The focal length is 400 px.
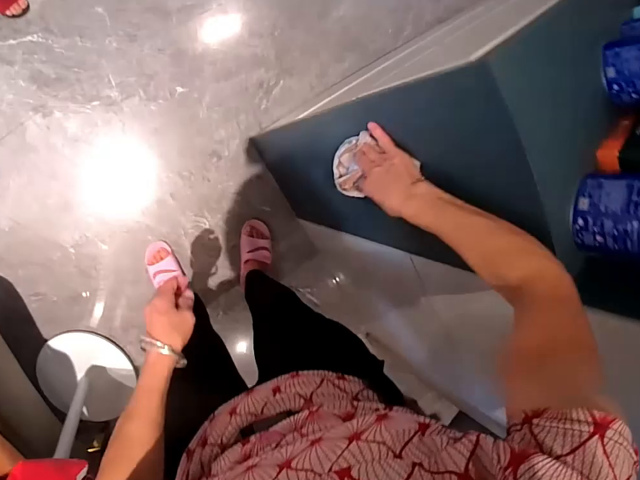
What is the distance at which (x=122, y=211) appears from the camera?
3.354 ft

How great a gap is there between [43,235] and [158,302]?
2.515ft

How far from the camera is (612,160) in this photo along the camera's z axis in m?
0.370

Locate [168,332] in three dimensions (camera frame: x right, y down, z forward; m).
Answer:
(-0.178, 0.115, 0.443)

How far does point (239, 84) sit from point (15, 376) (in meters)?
1.017

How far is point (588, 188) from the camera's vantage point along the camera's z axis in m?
0.365

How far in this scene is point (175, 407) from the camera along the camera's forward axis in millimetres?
711

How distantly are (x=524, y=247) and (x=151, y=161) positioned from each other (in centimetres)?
98.0

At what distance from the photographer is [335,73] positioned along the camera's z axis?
115.0cm

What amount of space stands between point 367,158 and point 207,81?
0.729 metres

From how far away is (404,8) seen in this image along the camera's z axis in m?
1.229

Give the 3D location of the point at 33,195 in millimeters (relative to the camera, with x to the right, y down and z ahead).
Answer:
(-806, -101, 904)

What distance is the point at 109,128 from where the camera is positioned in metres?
0.973

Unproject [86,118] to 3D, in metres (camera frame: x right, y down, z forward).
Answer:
(-0.655, -0.328, 0.934)

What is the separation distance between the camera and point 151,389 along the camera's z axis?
1.270 feet

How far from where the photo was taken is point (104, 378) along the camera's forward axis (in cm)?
99.6
